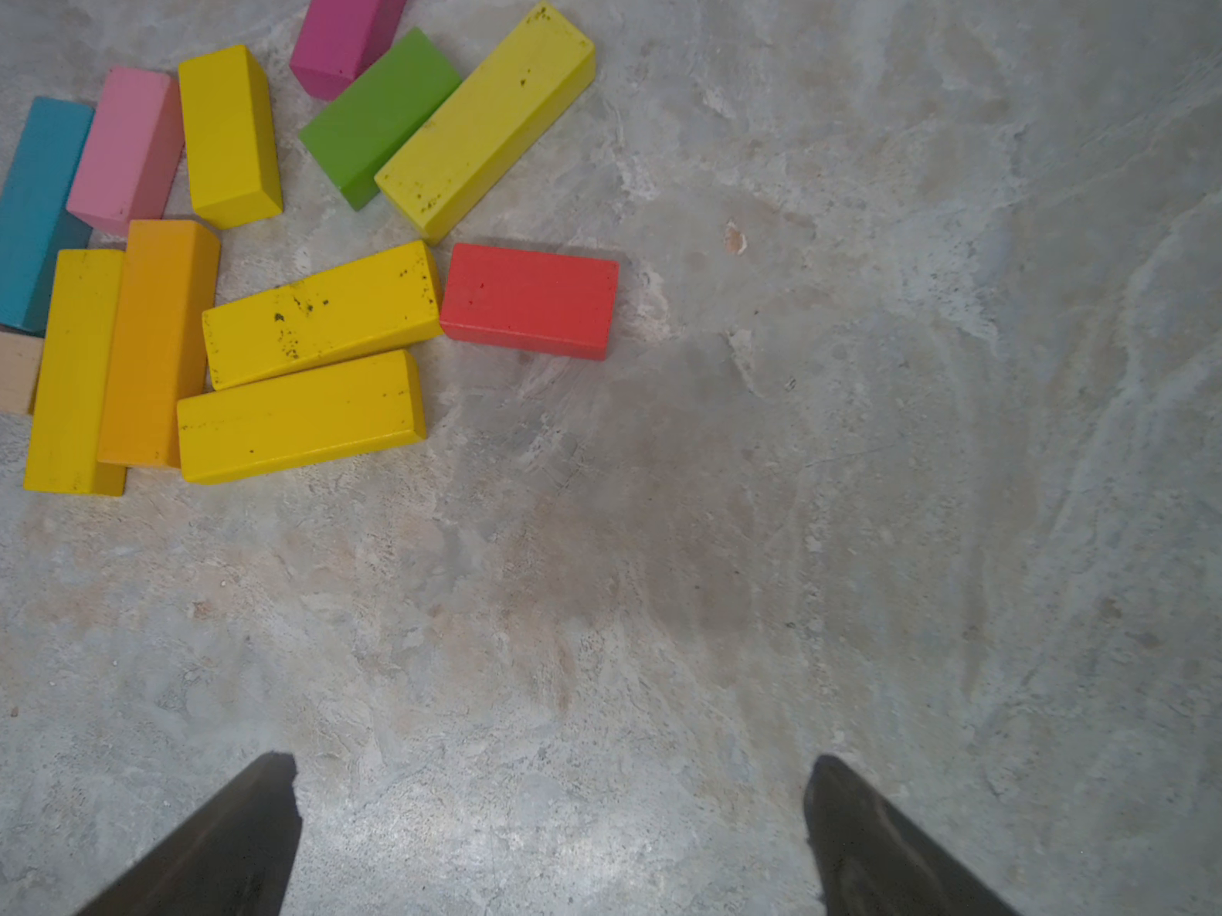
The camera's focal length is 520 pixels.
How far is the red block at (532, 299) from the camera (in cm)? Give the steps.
Actual size ≈ 6.1 cm
Edge pixels: (445, 287), (612, 311)
Size in pixels = √((612 − 445)² + (311 − 287)²) = 169 px
Distance from the camera = focal length × actual size ÷ size in pixels = 520 × 6.1 ÷ 169 = 18.8 cm
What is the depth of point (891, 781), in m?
0.168
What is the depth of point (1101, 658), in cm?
16.5
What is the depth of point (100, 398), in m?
0.200
